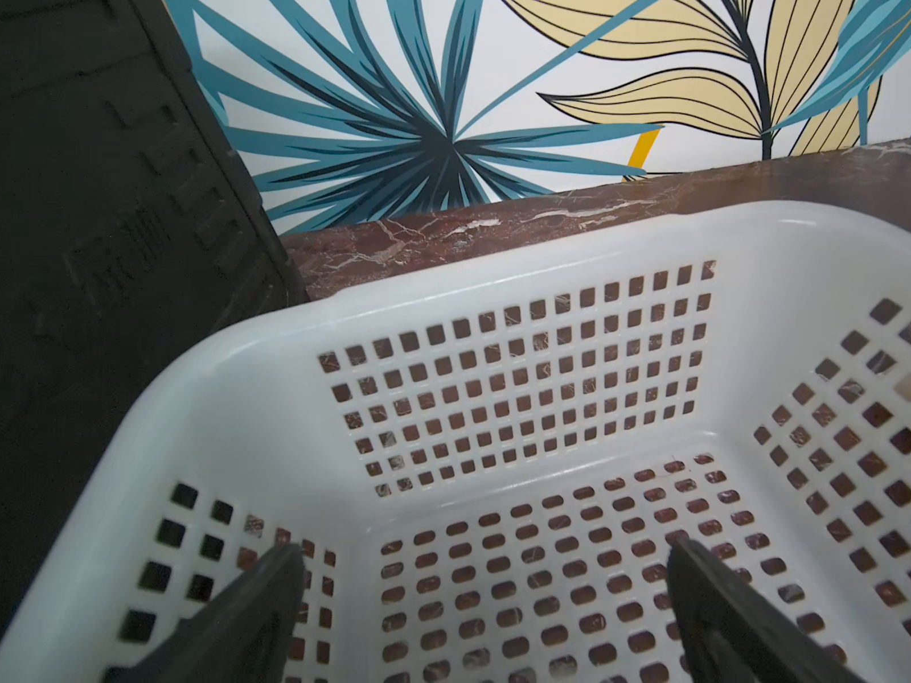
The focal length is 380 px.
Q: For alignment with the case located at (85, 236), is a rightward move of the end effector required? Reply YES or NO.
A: NO
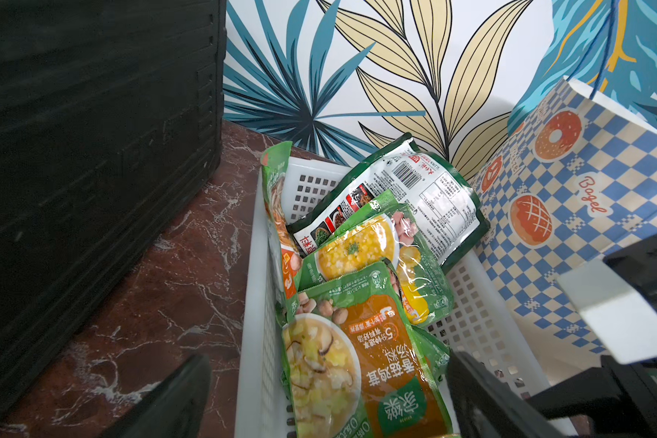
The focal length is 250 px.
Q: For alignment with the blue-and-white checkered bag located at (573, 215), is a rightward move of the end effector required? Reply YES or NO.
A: YES
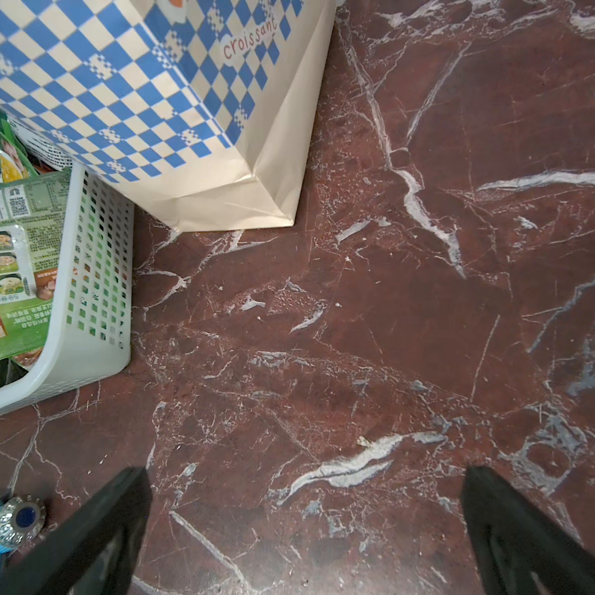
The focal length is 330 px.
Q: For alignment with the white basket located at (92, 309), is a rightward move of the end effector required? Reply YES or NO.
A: NO
